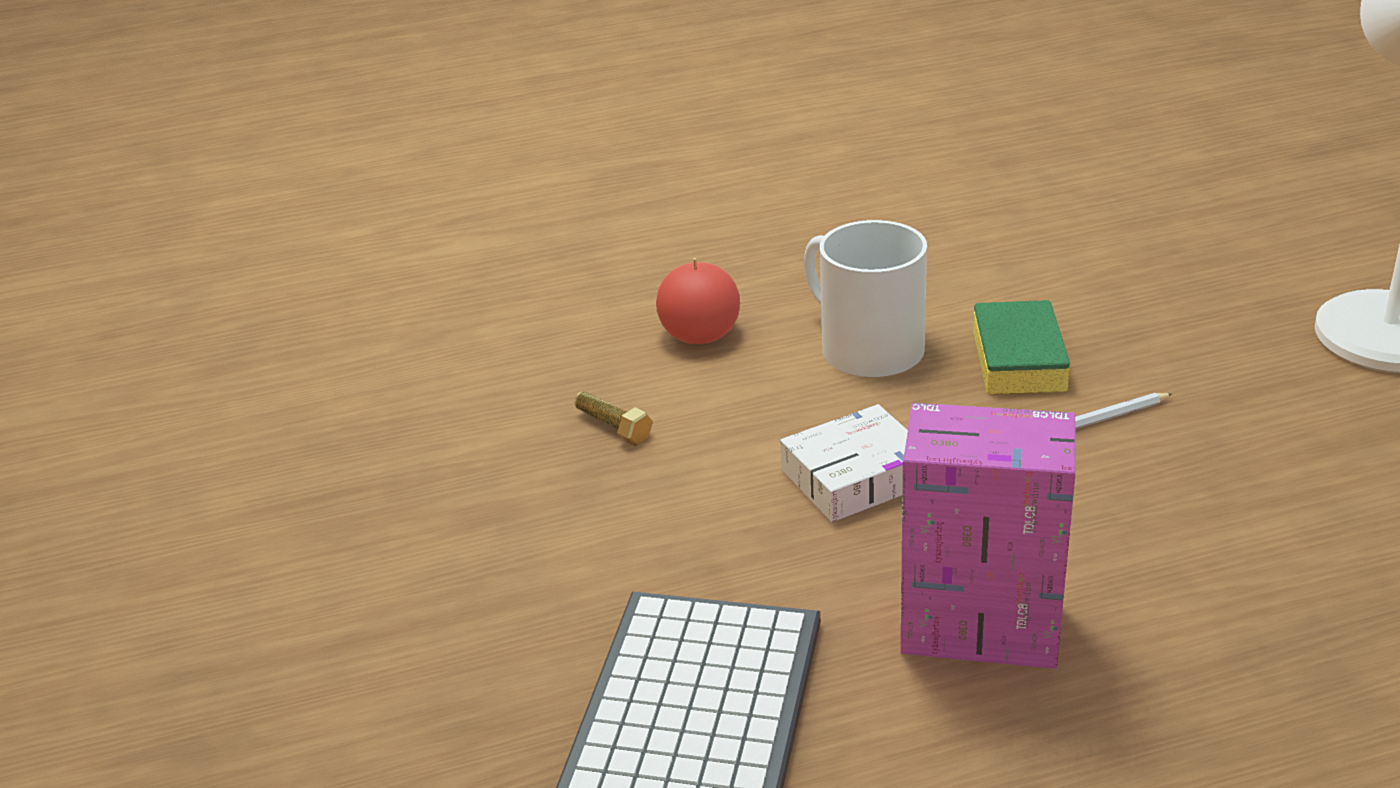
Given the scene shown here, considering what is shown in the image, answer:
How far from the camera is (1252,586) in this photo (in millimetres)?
972

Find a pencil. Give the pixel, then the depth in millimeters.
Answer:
(1119, 409), 1135 millimeters

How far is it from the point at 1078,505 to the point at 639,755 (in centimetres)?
38.8

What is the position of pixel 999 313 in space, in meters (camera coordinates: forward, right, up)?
(1.224, 0.252, 0.068)

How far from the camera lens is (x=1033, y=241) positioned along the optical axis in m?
1.381

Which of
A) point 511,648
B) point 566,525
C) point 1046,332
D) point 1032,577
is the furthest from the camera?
point 1046,332

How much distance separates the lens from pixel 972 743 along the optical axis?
87.7cm

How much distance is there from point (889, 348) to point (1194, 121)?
596 millimetres

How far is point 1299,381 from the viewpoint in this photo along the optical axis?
1.163m

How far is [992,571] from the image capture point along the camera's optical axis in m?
0.888

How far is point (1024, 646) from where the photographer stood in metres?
0.917

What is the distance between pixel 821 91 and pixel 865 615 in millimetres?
896

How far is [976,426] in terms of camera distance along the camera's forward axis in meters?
0.877

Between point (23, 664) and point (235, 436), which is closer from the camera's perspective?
point (23, 664)

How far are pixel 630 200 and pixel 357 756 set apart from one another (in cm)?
75.7

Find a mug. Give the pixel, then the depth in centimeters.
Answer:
(870,301), 116.9 centimeters

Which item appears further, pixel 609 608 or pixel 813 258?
pixel 813 258

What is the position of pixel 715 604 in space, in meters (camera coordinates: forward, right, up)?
(0.969, 0.010, -0.140)

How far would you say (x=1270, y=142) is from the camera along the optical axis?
1521 mm
